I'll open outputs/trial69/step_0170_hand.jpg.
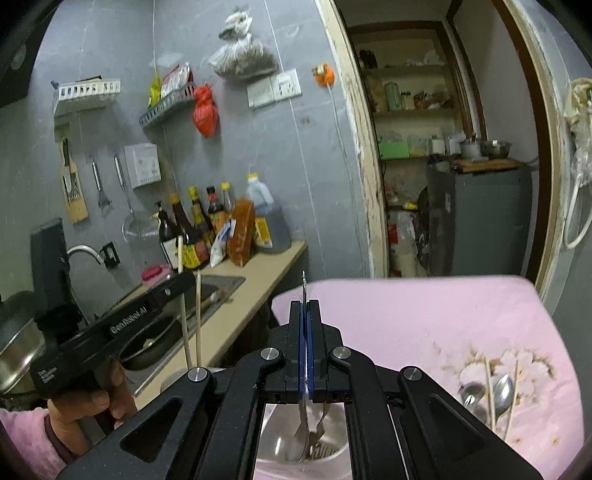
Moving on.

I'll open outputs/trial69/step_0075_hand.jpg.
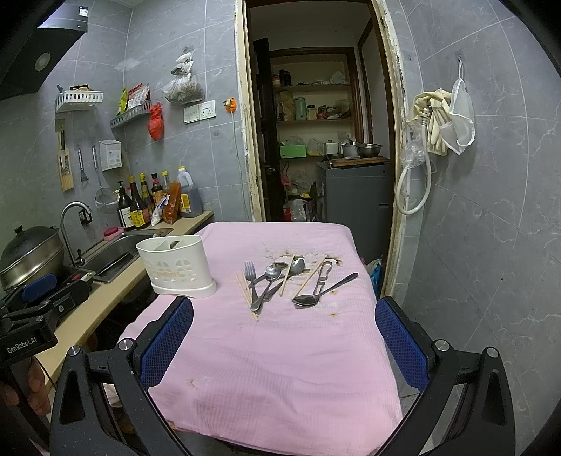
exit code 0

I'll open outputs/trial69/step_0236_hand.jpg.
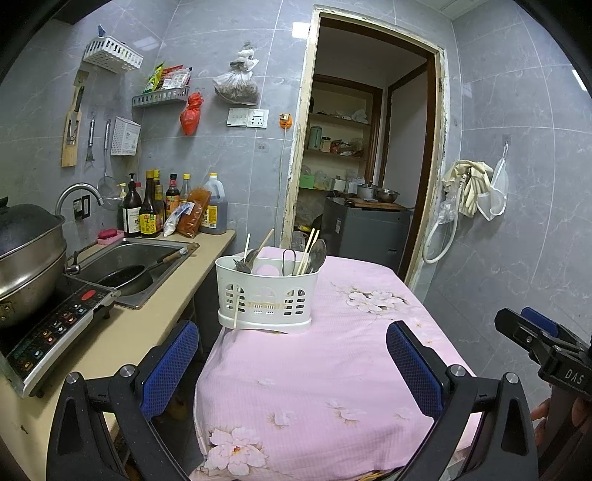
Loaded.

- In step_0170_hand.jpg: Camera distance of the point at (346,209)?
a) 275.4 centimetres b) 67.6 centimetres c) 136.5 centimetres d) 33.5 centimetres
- b
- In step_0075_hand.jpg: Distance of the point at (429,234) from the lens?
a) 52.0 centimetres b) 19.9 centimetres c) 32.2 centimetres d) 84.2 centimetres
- d
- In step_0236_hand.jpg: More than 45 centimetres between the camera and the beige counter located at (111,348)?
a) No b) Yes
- a
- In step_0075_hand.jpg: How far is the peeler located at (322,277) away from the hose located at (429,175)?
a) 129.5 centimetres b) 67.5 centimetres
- b
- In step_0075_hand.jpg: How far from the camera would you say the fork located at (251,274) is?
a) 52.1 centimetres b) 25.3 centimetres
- a
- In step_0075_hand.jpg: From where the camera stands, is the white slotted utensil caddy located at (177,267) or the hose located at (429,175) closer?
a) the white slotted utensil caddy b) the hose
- a
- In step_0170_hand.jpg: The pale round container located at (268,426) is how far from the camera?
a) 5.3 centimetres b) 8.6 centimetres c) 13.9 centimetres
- c
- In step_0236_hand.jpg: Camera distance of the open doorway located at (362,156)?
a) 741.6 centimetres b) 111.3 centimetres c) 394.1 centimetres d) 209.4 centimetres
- d
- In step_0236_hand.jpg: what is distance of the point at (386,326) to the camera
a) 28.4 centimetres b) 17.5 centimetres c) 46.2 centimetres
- c
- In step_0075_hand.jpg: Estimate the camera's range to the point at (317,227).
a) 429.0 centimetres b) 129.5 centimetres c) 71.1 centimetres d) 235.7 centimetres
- c
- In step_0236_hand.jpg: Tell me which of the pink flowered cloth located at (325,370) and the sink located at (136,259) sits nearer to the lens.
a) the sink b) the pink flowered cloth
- b
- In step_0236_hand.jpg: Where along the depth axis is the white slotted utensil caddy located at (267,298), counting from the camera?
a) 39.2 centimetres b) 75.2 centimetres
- a
